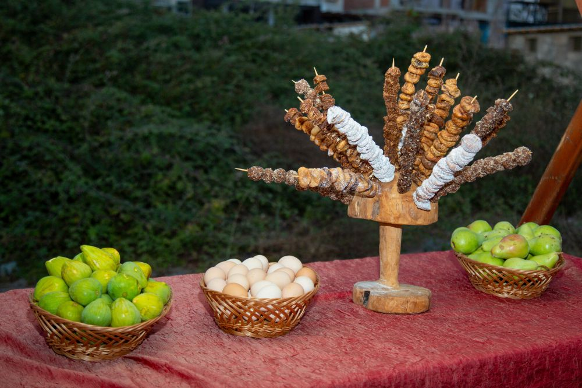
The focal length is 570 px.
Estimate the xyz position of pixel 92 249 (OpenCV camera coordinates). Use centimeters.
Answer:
(-55, 15, 159)

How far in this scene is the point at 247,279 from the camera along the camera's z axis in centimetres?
166

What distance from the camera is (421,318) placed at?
180 cm

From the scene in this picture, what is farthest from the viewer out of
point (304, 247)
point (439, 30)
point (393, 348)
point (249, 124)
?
point (439, 30)

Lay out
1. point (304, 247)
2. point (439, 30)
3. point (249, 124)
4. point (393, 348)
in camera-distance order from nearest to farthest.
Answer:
point (393, 348) → point (304, 247) → point (249, 124) → point (439, 30)

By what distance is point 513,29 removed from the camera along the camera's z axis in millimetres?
11734

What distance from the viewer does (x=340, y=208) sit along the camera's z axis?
5.74 metres

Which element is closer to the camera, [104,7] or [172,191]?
[172,191]

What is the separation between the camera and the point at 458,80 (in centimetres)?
749

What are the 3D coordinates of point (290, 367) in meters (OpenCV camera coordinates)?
(0.00, 0.43, 1.42)

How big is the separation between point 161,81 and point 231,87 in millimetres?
764

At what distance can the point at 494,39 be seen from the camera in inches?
497

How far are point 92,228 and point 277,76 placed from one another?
3184 mm

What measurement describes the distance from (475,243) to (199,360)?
1.14 metres

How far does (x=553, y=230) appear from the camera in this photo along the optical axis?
85.9 inches

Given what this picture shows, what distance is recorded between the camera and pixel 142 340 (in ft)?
4.99

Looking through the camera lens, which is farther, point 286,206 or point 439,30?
point 439,30

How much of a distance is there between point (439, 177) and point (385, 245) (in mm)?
352

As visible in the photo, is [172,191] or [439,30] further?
[439,30]

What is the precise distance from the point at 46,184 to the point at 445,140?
413cm

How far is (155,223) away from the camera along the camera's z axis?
5.02 m

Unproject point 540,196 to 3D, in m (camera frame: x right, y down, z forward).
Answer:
(1.10, 0.01, 2.53)

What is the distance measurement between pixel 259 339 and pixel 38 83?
4752 mm
